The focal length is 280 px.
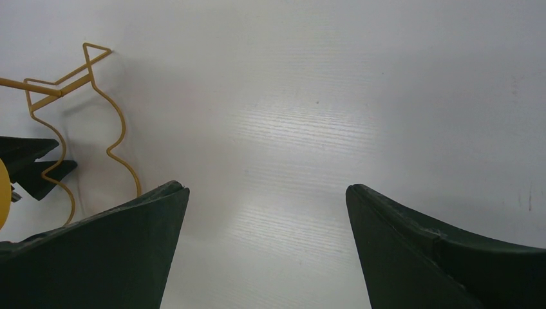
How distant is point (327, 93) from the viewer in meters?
0.327

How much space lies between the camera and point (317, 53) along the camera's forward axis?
331mm

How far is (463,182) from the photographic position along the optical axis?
0.916 ft

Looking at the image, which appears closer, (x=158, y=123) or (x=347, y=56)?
(x=347, y=56)

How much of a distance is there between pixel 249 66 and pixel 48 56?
0.414 metres

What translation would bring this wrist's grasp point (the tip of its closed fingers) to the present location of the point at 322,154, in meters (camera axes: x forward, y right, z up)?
(0.180, 0.064, 0.016)

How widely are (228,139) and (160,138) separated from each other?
0.116 m

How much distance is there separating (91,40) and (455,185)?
57.5 cm

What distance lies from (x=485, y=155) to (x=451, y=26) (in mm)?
136

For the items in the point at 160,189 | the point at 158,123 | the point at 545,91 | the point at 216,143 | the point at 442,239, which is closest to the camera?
the point at 442,239

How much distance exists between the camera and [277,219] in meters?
0.350

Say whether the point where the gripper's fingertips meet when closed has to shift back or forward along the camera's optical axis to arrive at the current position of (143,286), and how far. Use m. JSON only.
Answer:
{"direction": "back", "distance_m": 0.050}

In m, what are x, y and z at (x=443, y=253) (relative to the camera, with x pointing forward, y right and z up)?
(0.066, 0.042, -0.024)

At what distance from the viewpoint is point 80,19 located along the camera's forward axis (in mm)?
477

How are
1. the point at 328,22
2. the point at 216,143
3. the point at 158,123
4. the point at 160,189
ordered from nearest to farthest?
the point at 160,189 → the point at 328,22 → the point at 216,143 → the point at 158,123

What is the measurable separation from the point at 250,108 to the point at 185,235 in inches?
8.08

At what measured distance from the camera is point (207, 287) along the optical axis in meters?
0.387

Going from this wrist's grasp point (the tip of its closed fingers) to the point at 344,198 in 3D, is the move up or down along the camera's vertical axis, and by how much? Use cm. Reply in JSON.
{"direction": "down", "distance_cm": 3.4}

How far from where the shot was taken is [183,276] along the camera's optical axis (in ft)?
1.315

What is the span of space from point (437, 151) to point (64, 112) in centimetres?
58.4

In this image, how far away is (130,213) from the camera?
9.5cm

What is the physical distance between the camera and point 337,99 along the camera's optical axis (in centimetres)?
32.3

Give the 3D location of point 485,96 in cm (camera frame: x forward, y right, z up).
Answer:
(27.2, 21.3, 5.7)

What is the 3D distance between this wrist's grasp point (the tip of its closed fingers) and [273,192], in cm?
20.5

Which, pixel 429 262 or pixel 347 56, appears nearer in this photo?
pixel 429 262

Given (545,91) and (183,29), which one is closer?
(545,91)

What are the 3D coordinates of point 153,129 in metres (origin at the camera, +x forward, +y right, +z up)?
(0.419, -0.178, 0.036)
